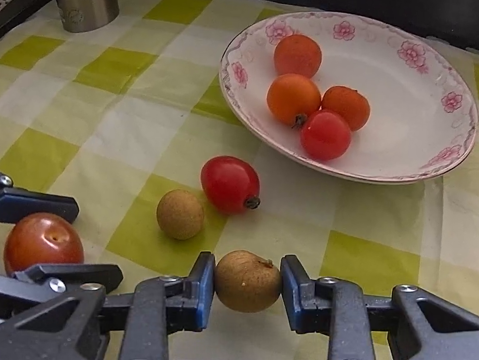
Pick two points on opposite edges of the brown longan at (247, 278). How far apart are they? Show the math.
Physical size ≈ 2.4 cm
Edge pixels: (247, 250), (247, 313)
Size in the image = 313 - 250 = 63 px
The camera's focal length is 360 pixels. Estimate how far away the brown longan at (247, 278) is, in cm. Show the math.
Distance = focal length * physical size / size in the image = 360 * 2.4 / 63 = 13.7 cm
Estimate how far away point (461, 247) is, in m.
0.183
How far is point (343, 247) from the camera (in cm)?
18.6
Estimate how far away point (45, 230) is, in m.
0.144
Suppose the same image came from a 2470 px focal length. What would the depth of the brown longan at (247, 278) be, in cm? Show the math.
Distance = focal length * physical size / size in the image = 2470 * 2.4 / 63 = 94.1 cm
